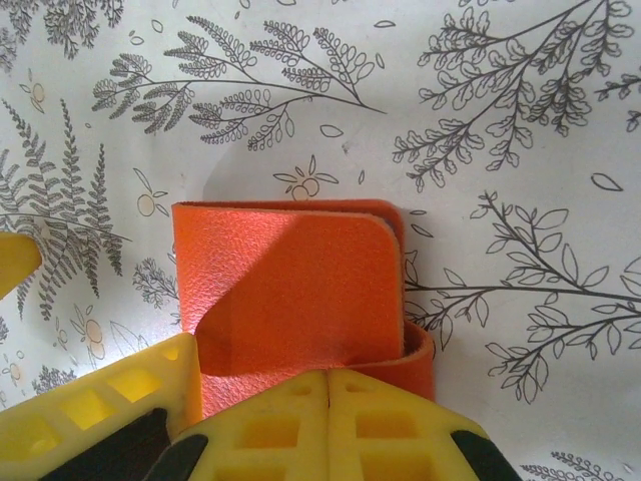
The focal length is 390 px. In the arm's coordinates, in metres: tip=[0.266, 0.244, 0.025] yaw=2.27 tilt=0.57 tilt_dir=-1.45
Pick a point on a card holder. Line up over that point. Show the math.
Card holder: pixel (290, 291)
Going straight down, the gripper lands at: (355, 362)
Offset right in the picture ≈ -0.012 m
Offset up in the picture ≈ 0.022 m
Picture right, in the arm's axes = (cos(yaw), sin(yaw)) = (cos(2.27), sin(2.27)) = (-0.644, 0.765)
Picture up, in the arm's axes = (-sin(yaw), cos(yaw)) = (-0.765, -0.644)
Move = offset right × picture right + offset up × picture up = -0.012 × (-0.644, 0.765) + 0.022 × (-0.765, -0.644) = (-0.009, -0.023) m
Goal = tip + move = (0.266, 0.244) + (-0.009, -0.023) = (0.257, 0.221) m
Distance to move = √((-0.009)² + (-0.023)²) = 0.025 m
Already lined up (within 0.02 m)? 0.025 ≥ 0.02, so no
